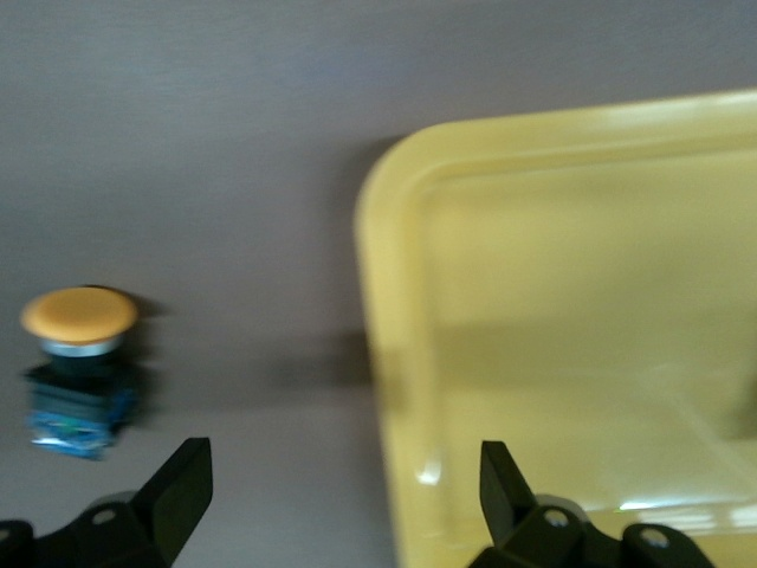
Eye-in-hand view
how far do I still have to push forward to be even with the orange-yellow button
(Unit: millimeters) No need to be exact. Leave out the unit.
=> 40
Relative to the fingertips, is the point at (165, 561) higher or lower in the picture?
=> lower
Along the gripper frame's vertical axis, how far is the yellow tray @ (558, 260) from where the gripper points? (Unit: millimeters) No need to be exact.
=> up 66
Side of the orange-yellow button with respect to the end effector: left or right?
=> left
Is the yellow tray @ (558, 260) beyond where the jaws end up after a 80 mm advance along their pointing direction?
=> no
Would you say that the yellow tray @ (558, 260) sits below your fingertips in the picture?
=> no
